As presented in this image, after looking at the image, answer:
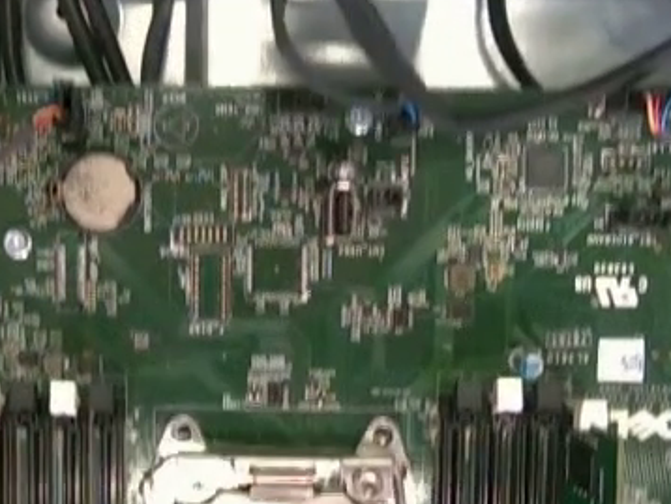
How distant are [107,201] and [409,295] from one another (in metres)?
0.087

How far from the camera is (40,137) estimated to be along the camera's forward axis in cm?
20.0

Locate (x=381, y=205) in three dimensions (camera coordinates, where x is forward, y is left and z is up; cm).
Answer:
(20.9, -1.2, 1.3)

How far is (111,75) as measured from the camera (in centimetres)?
21.3

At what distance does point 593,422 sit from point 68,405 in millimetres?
135

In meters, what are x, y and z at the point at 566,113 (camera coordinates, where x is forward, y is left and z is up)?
(0.217, -0.064, 0.038)

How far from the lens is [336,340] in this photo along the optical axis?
0.686 ft

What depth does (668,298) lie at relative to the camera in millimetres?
220

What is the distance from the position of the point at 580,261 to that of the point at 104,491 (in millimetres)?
148

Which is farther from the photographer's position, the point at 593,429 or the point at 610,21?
the point at 610,21

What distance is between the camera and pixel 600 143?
0.218 meters

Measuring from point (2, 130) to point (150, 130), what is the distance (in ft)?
0.137

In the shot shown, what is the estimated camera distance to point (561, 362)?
0.216 meters

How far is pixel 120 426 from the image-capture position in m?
0.200

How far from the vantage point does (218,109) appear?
0.206 m

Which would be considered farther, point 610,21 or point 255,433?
point 610,21

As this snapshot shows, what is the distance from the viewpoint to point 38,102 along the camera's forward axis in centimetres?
20.1

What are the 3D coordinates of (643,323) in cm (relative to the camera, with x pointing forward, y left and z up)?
(21.9, -8.6, -2.0)

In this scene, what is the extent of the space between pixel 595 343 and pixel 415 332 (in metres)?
0.051

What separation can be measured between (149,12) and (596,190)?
14.0 centimetres

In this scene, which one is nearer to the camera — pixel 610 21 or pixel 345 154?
pixel 345 154
